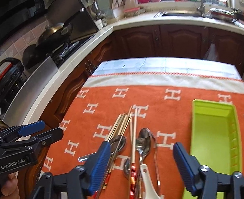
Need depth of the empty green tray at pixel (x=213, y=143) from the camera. Approx. 208 millimeters
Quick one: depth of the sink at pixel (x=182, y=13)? Approx. 817 millimeters
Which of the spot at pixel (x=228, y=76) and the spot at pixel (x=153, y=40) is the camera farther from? The spot at pixel (x=153, y=40)
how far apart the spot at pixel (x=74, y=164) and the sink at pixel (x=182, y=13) Approx. 1295 millimeters
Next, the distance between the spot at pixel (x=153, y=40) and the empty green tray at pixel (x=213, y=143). Approx. 827 millimeters
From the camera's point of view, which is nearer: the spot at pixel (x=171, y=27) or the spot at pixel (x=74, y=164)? The spot at pixel (x=74, y=164)
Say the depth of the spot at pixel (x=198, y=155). Approx. 204 millimeters
